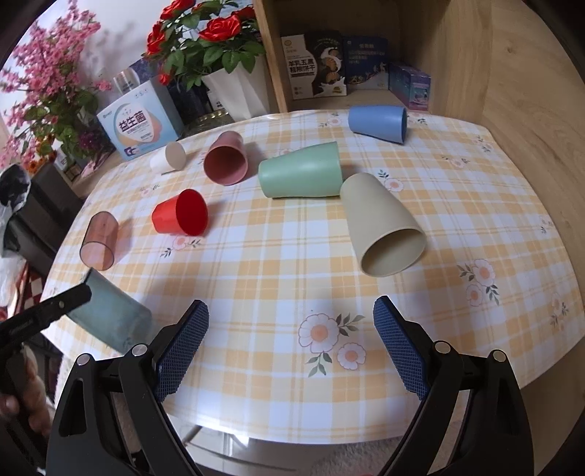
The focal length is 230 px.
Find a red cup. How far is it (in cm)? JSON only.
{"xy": [183, 214], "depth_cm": 27.5}
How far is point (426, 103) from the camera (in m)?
0.467
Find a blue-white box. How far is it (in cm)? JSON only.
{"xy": [141, 121], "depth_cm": 53.0}
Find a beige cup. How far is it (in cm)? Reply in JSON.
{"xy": [380, 248], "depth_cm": 23.3}
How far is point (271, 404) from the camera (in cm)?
16.9
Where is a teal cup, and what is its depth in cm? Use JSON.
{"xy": [309, 171], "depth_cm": 26.1}
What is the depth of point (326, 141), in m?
0.392
